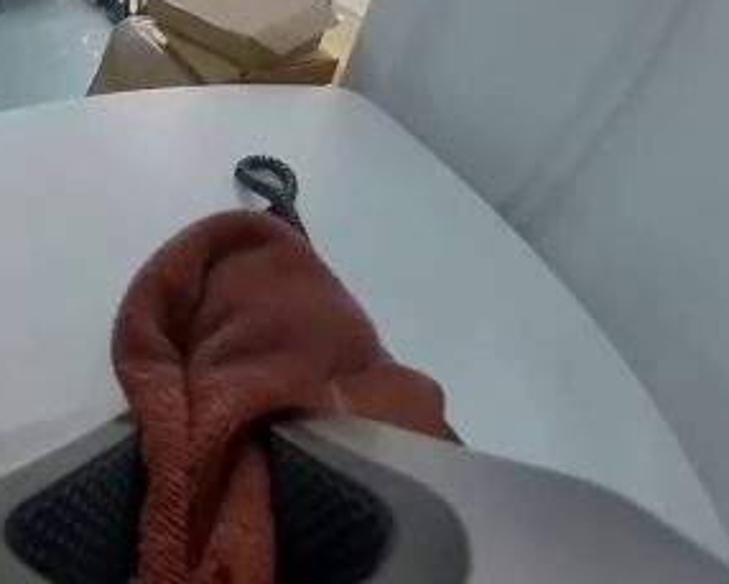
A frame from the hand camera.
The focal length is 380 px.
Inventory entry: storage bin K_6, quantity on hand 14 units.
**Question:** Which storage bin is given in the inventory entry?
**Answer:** Storage bin K_6

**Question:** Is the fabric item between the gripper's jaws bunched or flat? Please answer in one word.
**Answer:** Bunched

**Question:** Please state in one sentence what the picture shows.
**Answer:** The picture shows a reddish-brown cloth between the jaws of a gripper over a white surface, with a dark coiled cord beyond it.

**Question:** Give me the depth of the cloth located at (x=228, y=355). Give it in centimetres.
**Answer:** 9.4 centimeters

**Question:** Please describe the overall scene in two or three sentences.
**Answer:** A reddish-brown cloth lies bunched between the dark textured pads of a gripper, above a smooth white surface. A dark coiled cord emerges from behind the cloth. Cardboard-coloured items are visible in the background, and a pale grey surface rises on the right.

